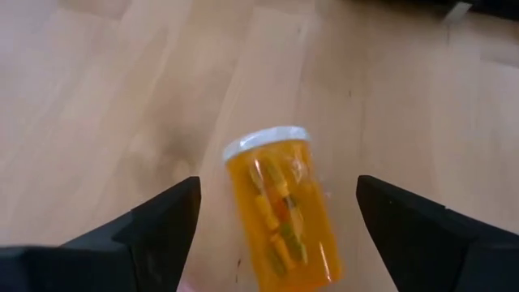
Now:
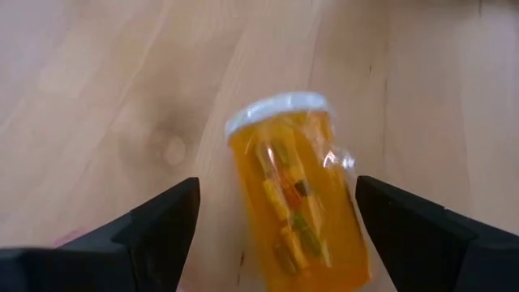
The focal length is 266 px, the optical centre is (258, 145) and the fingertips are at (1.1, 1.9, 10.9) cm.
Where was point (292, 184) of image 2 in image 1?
[280, 200]
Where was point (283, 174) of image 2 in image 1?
[272, 192]
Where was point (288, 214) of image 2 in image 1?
[276, 224]
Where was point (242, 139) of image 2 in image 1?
[237, 163]
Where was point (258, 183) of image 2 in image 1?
[251, 199]
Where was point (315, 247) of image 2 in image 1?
[298, 252]
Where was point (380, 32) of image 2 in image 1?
[360, 60]
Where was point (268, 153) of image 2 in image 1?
[259, 174]
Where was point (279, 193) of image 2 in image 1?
[268, 207]
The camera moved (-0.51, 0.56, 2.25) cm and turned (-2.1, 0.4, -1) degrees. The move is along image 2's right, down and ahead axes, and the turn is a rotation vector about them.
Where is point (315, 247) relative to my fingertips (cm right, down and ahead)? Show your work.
In image 1: (298, 252)
Lens distortion: small
With the camera's turn undone = (298, 252) rotated by (2.1, -0.4, 1) degrees = (294, 241)
Disparity in x = 294 - 315 = -21 px
Pixels from centre = 294 - 258 = 36 px
Depth = (focal length * move right - pixels from centre * move ahead) / disparity = (266 * (-0.51) - 36 * 2.25) / (-21) = (-135.66 - 81) / (-21) = -216.66 / (-21) = 10.3 cm
Right of the camera = (x - centre x) * depth / focal length = (315 - 258) * 10.3 / 266 = 2.2 cm
Down from the camera = (y - centre y) * depth / focal length = (247 - 145) * 10.3 / 266 = 3.9 cm
Offset = (right, down, depth) - fingertips = (2.2, 3.9, 10.3) - (1.1, 1.9, 10.9) = (1.1, 2.0, -0.6) cm
Would closing now pinch that exact spot? maybe
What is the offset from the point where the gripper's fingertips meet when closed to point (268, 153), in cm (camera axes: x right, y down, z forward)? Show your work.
In image 1: (259, 174)
Lens distortion: small, but there's too little parallax to triangulate reliably
Depth by eye ~ 10.1 cm
Right of the camera = (x - centre x) * depth / focal length = (268 - 258) * 10.1 / 266 = 0.4 cm
Down from the camera = (y - centre y) * depth / focal length = (153 - 145) * 10.1 / 266 = 0.3 cm
Offset = (right, down, depth) - fingertips = (0.4, 0.3, 10.1) - (1.1, 1.9, 10.9) = (-0.7, -1.6, -0.8) cm
Would closing now pinch that exact spot? maybe
